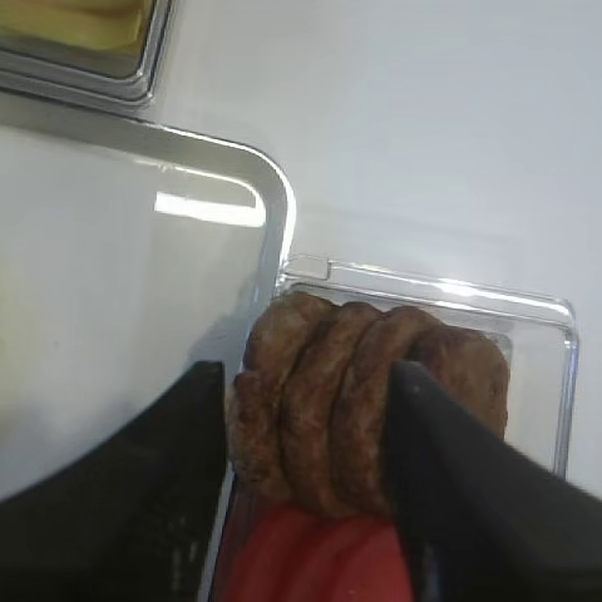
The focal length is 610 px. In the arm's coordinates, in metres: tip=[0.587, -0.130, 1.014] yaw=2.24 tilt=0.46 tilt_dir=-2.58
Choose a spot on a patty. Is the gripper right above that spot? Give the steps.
Patty: at (314, 383)
Where the gripper would land: (291, 372)
Error right in the image ≈ 0.008 m
Error up in the image ≈ -0.004 m
Image right, in the arm's axes = (cos(yaw), sin(yaw)) = (cos(2.24), sin(2.24)) = (-0.620, 0.784)
Image up, in the arm's axes = (-sin(yaw), cos(yaw)) = (-0.784, -0.620)
Move = error right * image right + error up * image up = 0.008 * (-0.620, 0.784) + (-0.004) * (-0.784, -0.620) = (-0.002, 0.009) m
Goal = tip + move = (0.587, -0.130) + (-0.002, 0.009) = (0.585, -0.121) m
Length of the move = sqrt((-0.002)^2 + 0.009^2) = 0.009 m
Lined up (within 0.02 m)? 0.009 < 0.02, so yes
